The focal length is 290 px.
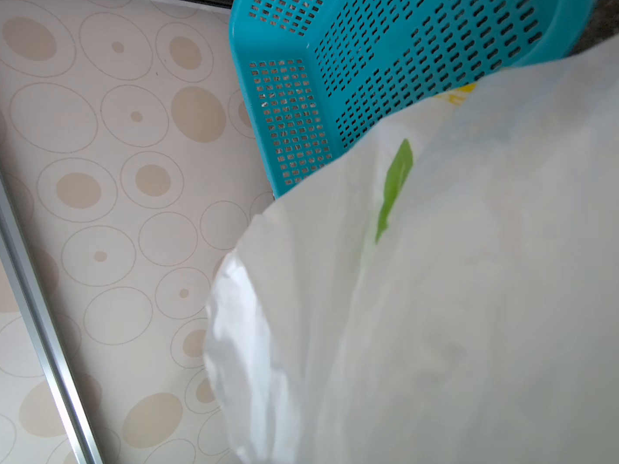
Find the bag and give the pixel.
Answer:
[518,312]

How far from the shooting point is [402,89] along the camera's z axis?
313mm

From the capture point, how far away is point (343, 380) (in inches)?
3.18

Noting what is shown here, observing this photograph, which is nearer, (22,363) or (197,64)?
(22,363)

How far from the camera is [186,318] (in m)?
0.667

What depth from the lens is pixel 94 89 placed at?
0.563 m

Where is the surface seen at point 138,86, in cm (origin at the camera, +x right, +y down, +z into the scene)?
(-31.3, -25.3, 59.4)

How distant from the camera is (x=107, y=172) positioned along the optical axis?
58.2cm

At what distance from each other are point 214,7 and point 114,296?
575 millimetres

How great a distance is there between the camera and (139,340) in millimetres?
629

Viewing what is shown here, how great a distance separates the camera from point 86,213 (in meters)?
0.572

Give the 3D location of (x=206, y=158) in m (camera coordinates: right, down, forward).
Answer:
(-0.214, -0.147, 0.662)

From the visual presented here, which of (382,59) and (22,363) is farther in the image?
(22,363)

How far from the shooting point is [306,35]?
0.417 meters

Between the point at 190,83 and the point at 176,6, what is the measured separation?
13.3cm

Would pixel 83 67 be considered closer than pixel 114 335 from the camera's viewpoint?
Yes

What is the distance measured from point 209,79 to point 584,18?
66.9cm

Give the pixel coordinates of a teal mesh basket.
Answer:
[405,63]

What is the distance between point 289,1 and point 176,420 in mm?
761
